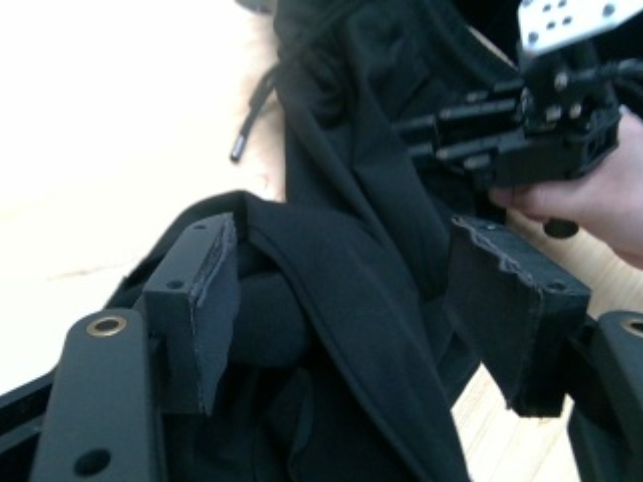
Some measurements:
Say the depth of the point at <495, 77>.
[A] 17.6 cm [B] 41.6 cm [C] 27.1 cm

[B]

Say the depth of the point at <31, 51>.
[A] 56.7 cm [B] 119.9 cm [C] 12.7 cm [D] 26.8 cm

[D]

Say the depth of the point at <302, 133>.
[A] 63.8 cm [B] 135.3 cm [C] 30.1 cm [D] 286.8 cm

[C]

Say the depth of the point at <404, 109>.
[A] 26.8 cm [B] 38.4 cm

[B]

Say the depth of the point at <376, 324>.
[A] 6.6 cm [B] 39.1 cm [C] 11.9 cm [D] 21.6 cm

[D]

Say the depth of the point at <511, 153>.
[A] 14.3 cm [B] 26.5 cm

[B]

